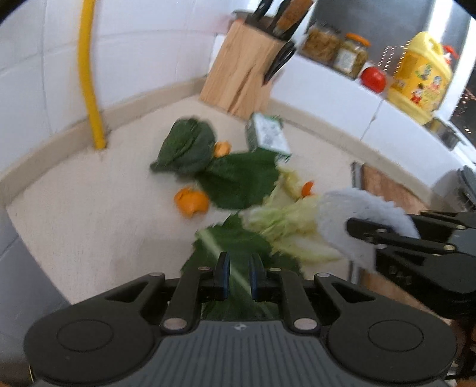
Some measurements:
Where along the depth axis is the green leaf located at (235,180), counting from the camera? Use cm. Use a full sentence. The green leaf located at (235,180) sits 28.6 cm from the camera.
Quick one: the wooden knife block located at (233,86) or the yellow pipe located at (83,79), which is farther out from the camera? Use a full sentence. Between the yellow pipe located at (83,79) and the wooden knife block located at (233,86), the more distant from the lens is the wooden knife block.
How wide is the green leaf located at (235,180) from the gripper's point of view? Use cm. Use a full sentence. The real width of the green leaf located at (235,180) is roughly 10.0 cm.
